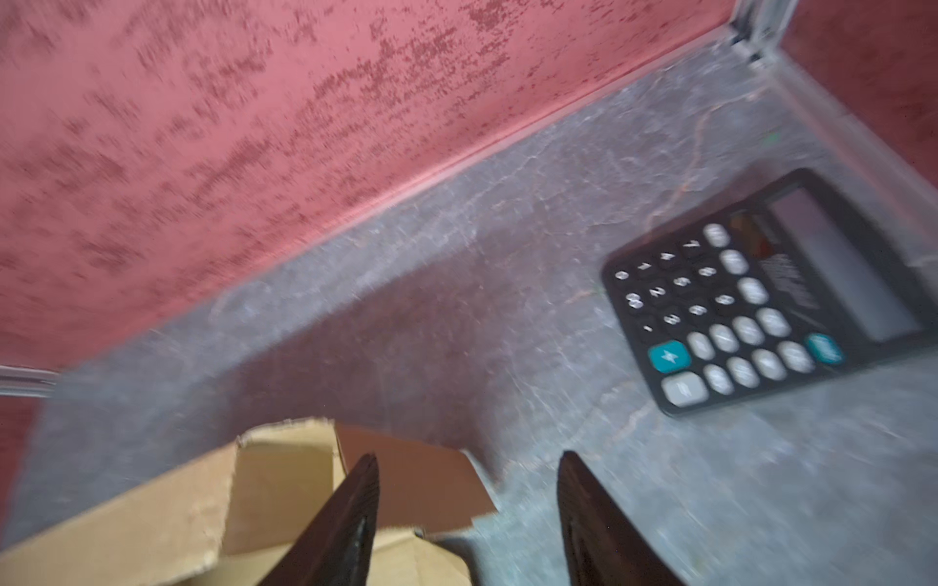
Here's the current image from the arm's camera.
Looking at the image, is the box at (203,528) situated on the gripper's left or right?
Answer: left
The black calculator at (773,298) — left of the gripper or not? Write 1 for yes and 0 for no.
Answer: 0
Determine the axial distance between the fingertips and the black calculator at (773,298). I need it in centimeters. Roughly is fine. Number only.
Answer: 12
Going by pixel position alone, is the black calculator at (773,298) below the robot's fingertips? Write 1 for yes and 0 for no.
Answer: 0
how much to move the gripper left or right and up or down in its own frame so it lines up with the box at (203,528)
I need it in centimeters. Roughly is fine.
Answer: left by 12 / down by 8
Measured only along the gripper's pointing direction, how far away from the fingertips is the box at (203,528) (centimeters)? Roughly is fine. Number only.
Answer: 3
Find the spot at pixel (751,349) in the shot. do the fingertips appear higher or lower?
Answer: lower
